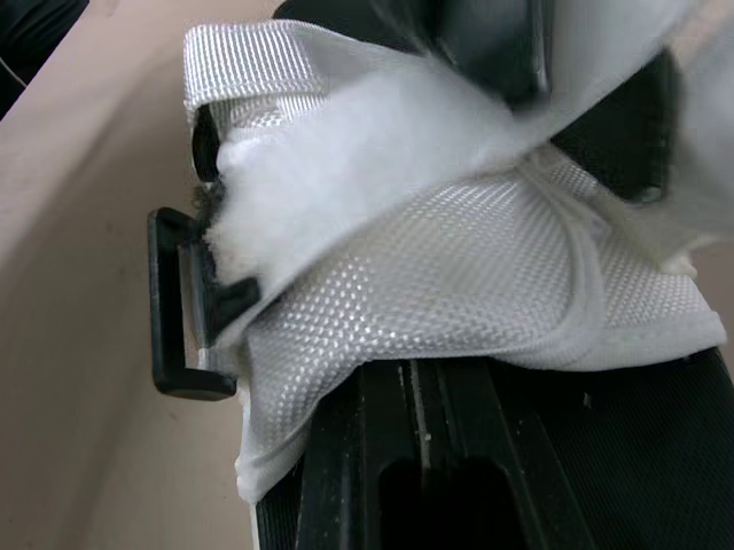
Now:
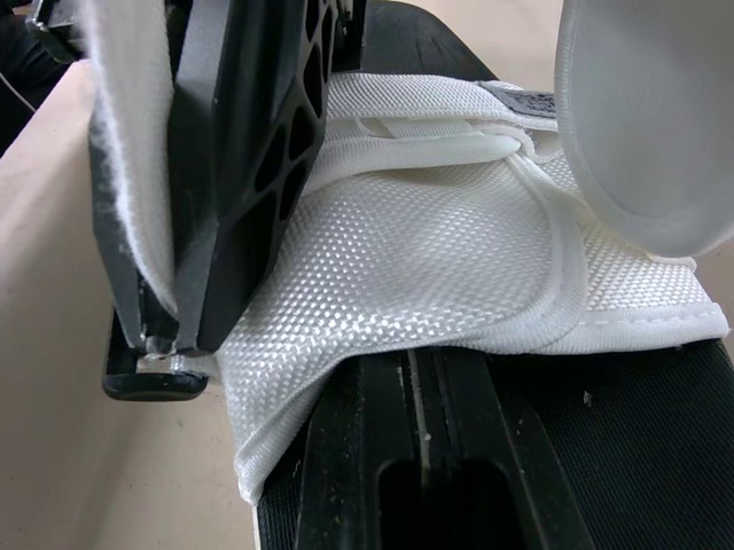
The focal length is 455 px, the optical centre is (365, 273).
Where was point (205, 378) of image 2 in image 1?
on the gripper
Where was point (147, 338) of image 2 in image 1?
moved
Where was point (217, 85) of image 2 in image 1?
moved
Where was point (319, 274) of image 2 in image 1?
moved
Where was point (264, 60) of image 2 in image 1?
moved
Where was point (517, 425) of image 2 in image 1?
on the gripper
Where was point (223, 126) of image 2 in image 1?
moved
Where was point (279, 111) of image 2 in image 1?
moved
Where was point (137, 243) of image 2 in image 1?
moved
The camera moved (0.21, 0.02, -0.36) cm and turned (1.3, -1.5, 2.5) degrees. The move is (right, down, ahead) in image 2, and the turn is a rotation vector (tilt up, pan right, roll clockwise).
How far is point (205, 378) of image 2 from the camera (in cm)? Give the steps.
Same point in image 1: it moves with the camera, so can't triangulate
Depth ≈ 7.0 cm
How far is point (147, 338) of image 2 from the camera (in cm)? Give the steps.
Same point in image 1: it moved, so can't triangulate
Depth ≈ 6.0 cm
